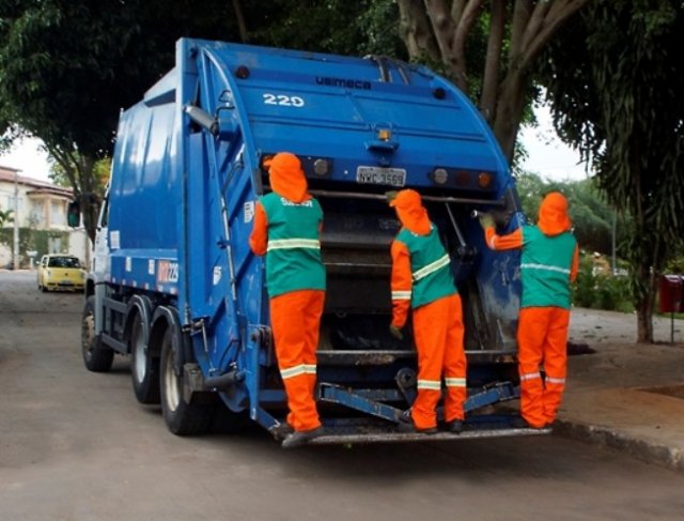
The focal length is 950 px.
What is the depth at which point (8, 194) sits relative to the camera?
71375 mm

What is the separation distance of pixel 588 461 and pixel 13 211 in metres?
59.6

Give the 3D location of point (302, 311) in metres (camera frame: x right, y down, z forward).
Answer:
(-0.24, 0.32, 5.90)

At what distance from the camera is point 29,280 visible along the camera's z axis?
142 feet

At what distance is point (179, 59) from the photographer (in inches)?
290

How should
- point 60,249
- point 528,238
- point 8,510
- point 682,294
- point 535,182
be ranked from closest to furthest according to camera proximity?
point 8,510, point 528,238, point 682,294, point 535,182, point 60,249

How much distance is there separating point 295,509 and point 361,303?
203cm

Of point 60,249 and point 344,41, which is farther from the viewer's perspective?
point 60,249

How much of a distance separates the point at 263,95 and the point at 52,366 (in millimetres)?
6273

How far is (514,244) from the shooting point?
6.57 metres

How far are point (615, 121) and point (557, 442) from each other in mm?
4712

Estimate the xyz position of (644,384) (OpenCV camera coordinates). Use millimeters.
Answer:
(3141, 1285, 9836)

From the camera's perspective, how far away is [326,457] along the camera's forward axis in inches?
270

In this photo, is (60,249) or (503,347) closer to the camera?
(503,347)

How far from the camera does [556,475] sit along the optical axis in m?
6.57

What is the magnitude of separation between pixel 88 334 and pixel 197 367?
15.8 feet

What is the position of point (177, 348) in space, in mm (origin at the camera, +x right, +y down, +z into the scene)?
(-1233, 659, 7133)

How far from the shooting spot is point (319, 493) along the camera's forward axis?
5.87 m

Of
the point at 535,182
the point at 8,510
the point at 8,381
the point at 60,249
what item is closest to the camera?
the point at 8,510

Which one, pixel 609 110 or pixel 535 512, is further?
pixel 609 110

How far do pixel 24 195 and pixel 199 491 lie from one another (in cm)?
7095

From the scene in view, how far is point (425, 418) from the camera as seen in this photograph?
609 cm

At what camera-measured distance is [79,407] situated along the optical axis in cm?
877
